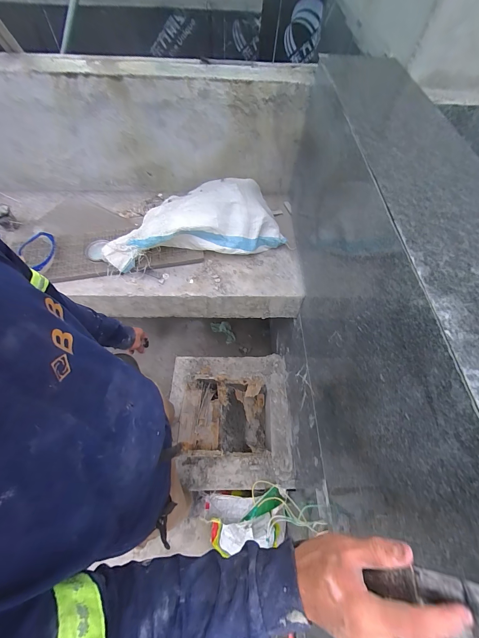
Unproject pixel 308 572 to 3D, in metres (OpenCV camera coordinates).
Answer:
(0.065, 0.237, 0.253)

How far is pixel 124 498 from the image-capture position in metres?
0.374

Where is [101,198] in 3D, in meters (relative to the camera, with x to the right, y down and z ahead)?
(-0.504, -0.440, 0.991)

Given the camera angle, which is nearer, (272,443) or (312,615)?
(312,615)

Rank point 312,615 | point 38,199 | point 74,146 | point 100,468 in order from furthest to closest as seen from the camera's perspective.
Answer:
1. point 38,199
2. point 74,146
3. point 100,468
4. point 312,615

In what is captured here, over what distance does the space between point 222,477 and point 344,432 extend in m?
0.574

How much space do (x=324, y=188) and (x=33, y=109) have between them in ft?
2.893

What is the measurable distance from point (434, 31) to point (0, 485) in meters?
1.005

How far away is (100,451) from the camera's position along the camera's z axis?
318 millimetres

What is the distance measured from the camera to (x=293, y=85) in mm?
740

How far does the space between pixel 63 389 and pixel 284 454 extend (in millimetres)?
884

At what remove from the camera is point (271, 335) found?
1528 mm

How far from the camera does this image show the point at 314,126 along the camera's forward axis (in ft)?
2.505

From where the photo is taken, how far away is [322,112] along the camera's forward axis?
25.73 inches

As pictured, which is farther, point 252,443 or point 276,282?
point 252,443

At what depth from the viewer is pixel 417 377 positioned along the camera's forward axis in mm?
337

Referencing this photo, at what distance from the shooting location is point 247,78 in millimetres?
729

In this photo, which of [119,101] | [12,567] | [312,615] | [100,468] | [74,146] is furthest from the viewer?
[74,146]

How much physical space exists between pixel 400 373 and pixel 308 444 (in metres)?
0.525

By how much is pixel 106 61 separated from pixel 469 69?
94.3 centimetres

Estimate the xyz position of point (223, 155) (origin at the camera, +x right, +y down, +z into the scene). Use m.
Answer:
(-0.051, -0.535, 0.890)

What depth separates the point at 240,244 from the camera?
836 millimetres

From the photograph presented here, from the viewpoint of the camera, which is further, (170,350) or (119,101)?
(170,350)
